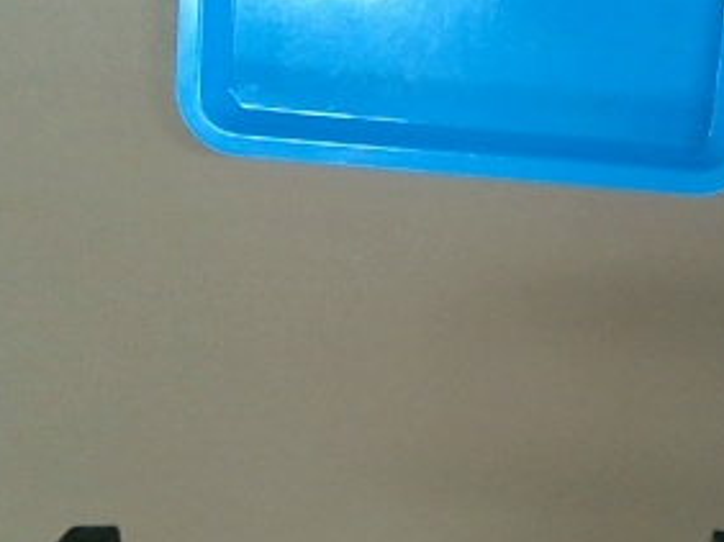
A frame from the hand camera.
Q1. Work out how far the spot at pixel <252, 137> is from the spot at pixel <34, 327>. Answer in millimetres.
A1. Somewhere around 191 millimetres.

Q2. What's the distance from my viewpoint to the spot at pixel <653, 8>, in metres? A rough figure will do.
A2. It's about 0.55 metres away.

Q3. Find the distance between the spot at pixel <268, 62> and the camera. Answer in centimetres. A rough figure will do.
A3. I'd say 58 centimetres.

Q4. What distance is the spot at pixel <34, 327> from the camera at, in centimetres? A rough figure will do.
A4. Roughly 64 centimetres from the viewpoint.

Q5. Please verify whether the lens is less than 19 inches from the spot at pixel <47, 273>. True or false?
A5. False.

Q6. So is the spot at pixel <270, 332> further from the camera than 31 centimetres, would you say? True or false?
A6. True.

